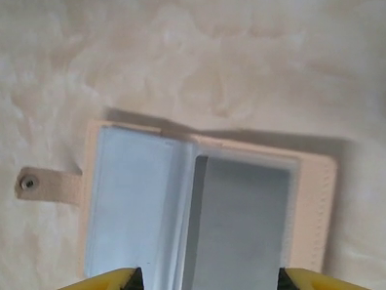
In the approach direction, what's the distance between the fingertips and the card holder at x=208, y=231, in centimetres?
8.9
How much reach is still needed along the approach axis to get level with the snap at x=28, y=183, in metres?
0.144
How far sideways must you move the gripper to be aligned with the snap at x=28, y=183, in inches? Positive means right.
-4.6
